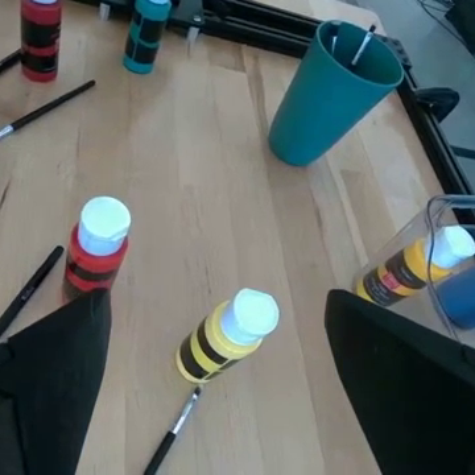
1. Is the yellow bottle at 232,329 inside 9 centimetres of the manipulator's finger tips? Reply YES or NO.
NO
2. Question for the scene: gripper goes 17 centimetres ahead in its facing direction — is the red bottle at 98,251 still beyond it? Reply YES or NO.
NO
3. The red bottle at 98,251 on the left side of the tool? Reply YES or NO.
YES
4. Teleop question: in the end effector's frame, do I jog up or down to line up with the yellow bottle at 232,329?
down
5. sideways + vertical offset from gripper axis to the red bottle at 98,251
left: 5.8 centimetres and down: 3.7 centimetres
